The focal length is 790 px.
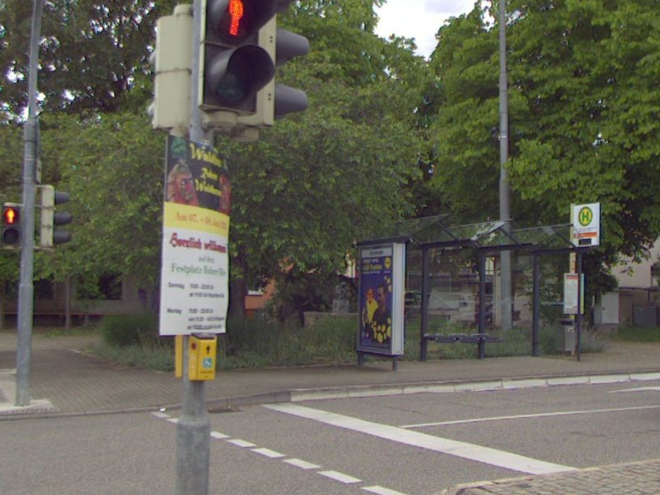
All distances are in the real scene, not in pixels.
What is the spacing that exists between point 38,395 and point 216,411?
2961 mm

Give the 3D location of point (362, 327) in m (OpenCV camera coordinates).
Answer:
(0.62, 1.53, 15.60)

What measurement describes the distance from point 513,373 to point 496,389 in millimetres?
1626

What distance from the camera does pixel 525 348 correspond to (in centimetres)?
1830

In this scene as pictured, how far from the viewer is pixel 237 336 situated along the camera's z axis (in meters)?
16.2

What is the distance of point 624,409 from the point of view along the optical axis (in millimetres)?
10039

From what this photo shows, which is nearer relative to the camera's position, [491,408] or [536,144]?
[491,408]

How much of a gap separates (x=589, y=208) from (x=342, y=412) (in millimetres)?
10226

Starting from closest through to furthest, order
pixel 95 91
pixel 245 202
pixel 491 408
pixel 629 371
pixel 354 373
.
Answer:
pixel 491 408 → pixel 354 373 → pixel 245 202 → pixel 629 371 → pixel 95 91

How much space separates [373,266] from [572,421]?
6.83 meters

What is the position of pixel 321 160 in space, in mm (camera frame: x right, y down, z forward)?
(-172, -1590, 15019)

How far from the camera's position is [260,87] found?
12.1 feet

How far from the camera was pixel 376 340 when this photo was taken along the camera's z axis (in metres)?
15.1

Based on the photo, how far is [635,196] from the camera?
24143 mm

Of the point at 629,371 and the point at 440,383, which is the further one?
the point at 629,371

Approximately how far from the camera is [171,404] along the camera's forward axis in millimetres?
10908

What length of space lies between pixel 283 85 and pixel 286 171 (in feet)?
35.5

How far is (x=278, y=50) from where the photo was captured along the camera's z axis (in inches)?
152

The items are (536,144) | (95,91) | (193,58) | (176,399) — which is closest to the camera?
(193,58)

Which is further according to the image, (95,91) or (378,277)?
(95,91)

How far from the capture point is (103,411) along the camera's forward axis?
10.3 meters

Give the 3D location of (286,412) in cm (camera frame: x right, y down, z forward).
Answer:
(-55, 201, 992)

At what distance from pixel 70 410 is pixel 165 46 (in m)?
7.79
